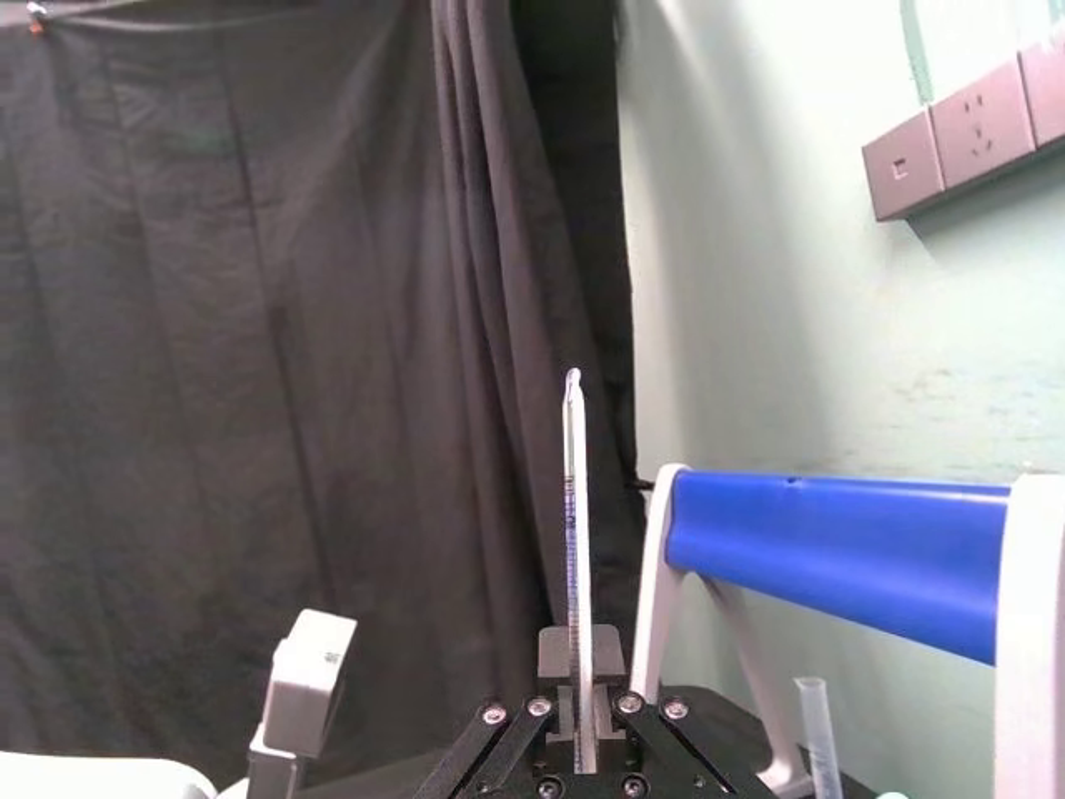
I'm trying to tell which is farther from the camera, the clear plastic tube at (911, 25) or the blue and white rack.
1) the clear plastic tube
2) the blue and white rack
1)
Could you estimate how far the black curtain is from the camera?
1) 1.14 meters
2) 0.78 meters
1)
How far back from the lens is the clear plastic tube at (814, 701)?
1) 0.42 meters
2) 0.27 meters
1)
